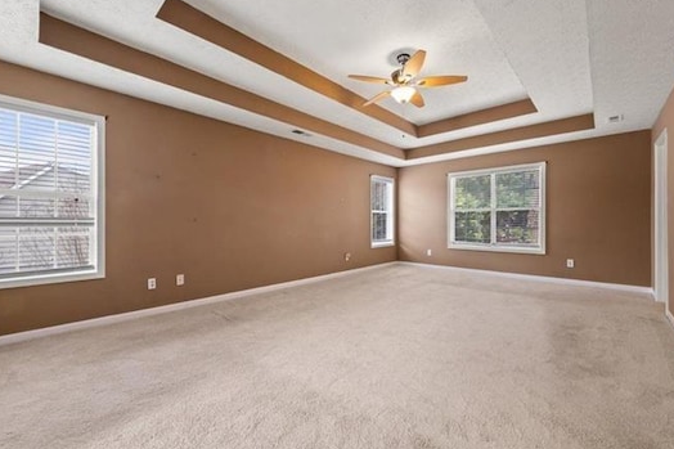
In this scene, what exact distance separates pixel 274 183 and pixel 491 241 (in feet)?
13.6

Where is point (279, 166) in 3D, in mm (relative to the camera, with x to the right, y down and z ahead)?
(-881, -881, 4925)

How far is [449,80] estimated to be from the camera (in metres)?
3.09

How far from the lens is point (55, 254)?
306 cm

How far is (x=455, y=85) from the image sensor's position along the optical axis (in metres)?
4.04

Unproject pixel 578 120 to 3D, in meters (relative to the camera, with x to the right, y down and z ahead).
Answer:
(3.42, -1.47, 4.55)

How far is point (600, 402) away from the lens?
5.85ft

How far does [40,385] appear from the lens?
203cm

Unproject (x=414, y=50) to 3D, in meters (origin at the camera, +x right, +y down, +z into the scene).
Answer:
(0.77, -1.72, 3.21)

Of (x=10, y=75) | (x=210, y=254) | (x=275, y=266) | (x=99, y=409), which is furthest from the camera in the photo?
(x=275, y=266)

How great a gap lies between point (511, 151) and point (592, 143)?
44.9 inches

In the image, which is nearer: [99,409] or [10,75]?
[99,409]

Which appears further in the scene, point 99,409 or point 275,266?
point 275,266

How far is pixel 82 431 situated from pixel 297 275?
12.1 feet

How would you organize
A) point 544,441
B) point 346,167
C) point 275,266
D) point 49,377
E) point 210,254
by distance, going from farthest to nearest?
1. point 346,167
2. point 275,266
3. point 210,254
4. point 49,377
5. point 544,441

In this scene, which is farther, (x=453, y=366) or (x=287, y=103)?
(x=287, y=103)

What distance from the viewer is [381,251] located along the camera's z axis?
6.96m

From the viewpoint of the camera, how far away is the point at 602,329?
2968mm

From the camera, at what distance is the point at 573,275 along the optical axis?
5.07 metres

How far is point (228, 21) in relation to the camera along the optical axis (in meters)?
2.77

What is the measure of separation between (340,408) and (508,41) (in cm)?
300

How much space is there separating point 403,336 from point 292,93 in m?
2.91

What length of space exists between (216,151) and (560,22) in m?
3.71
